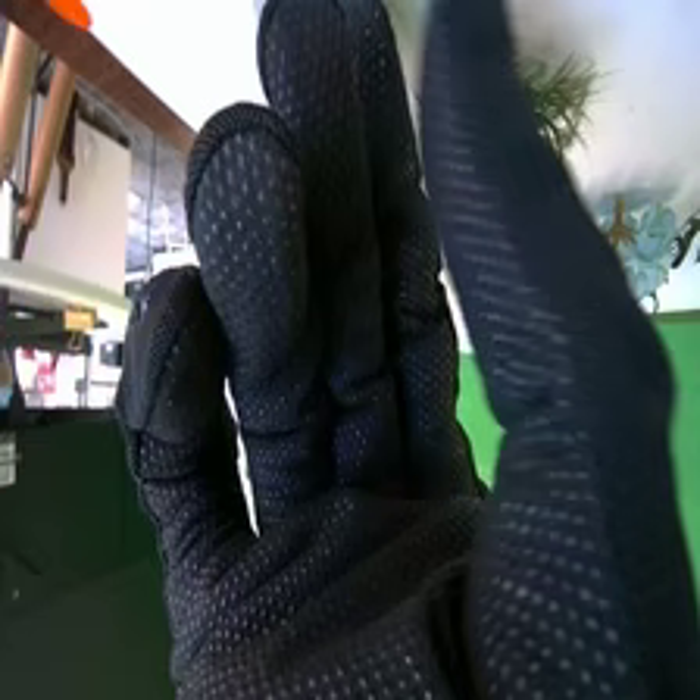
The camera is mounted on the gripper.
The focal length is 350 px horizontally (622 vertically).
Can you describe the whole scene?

A black glove with pale dots fills most of the view, with its fingers pointing up. Behind it on the right are a bright green surface, a spiky green plant and some pale blue-green leaves or petals. On the left are a white shelf, some brown wooden-looking pieces and a dark area below.

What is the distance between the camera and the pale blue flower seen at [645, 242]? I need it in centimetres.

18.3

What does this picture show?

It shows a black gloved hand with small pale dots on the fabric, held up close to the camera in a cluttered indoor space.

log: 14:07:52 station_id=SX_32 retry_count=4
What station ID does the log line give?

The station ID is SX_32.

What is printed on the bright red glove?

The glove is black, not red, and it has small pale dots on it.

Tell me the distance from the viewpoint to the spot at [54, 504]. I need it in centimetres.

50.6

